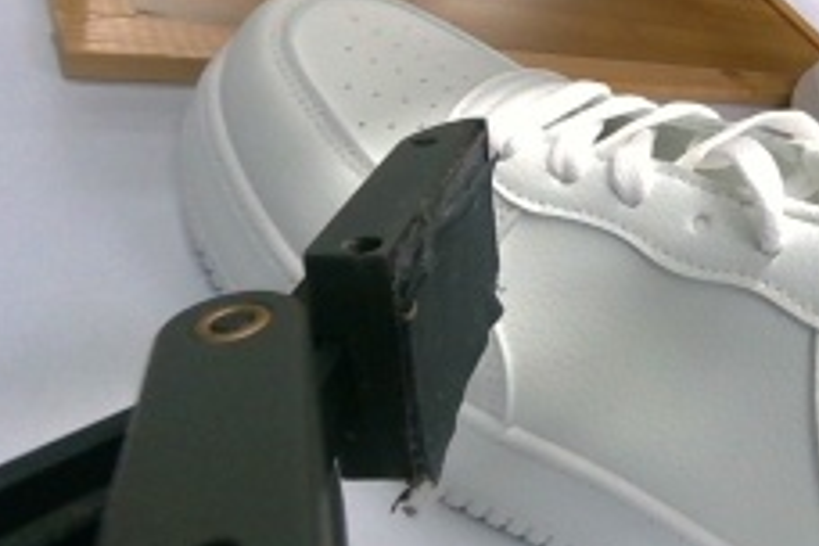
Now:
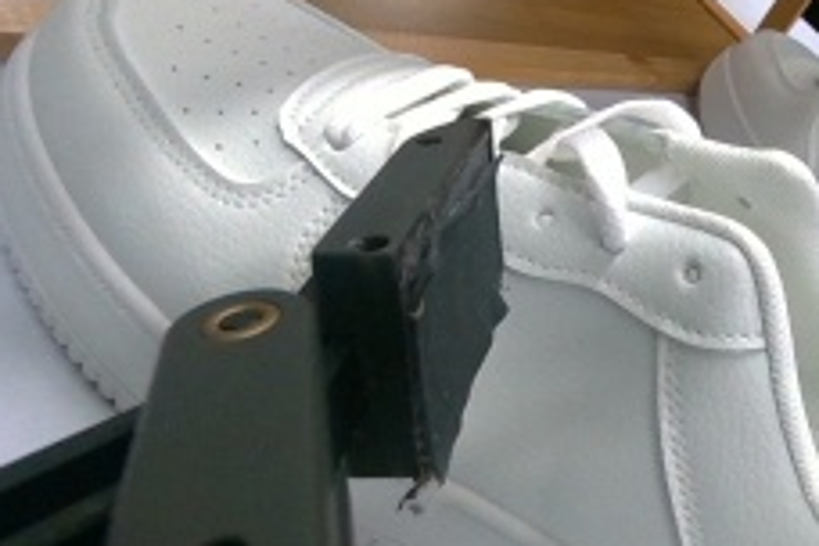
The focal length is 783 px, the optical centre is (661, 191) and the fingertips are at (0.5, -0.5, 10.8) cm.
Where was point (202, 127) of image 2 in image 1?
[377, 140]
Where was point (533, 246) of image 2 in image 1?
[690, 248]
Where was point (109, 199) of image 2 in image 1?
[297, 206]
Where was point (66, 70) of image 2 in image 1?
[255, 89]
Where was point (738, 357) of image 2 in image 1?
out of view
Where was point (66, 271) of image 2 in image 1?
[259, 271]
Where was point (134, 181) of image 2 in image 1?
[320, 189]
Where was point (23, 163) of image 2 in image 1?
[221, 175]
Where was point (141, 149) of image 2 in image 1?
[325, 160]
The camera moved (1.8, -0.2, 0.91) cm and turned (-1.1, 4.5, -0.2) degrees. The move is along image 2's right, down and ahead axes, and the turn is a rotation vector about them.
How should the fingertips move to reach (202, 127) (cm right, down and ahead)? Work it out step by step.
Match in image 1: (377, 140)
Lens distortion: small
Without the rotation = (377, 140) rotated by (1.1, -4.5, 0.2) degrees = (305, 122)
Shift in x = 305 − 202 = 103 px
Pixels from centre = 305 − 661 = -356 px
Depth = (focal length × move right − pixels from centre × move ahead) / shift = (783 × 1.8 − (-356) × 0.91) / 103 = (1409.4 − (-323.96)) / 103 = 1733.36 / 103 = 16.8 cm
Right of the camera = (x − centre x) × depth / focal length = (202 − 661) × 16.8 / 783 = -9.8 cm
Down from the camera = (y − centre y) × depth / focal length = (127 − 191) × 16.8 / 783 = -1.4 cm
From the fingertips = (right, down, depth) − fingertips = (-9.8, -1.4, 16.8) − (0.5, -0.5, 10.8) = (-10.3, -0.9, 6.0) cm
Between the fingers? no
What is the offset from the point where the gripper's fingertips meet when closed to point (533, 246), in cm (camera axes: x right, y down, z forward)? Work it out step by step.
Match in image 1: (690, 248)
Lens distortion: small
Without the rotation = (690, 248) rotated by (1.1, -4.5, 0.2) degrees = (628, 233)
Shift in x = 628 − 533 = 95 px
Pixels from centre = 628 − 661 = -33 px
Depth = (focal length × move right − pixels from centre × move ahead) / shift = (783 × 1.8 − (-33) × 0.91) / 95 = (1409.4 − (-30.03)) / 95 = 1439.43 / 95 = 15.2 cm
Right of the camera = (x − centre x) × depth / focal length = (533 − 661) × 15.2 / 783 = -2.5 cm
Down from the camera = (y − centre y) × depth / focal length = (246 − 191) × 15.2 / 783 = 1.1 cm
From the fingertips = (right, down, depth) − fingertips = (-2.5, 1.1, 15.2) − (0.5, -0.5, 10.8) = (-3.0, 1.6, 4.4) cm
Between the fingers? no
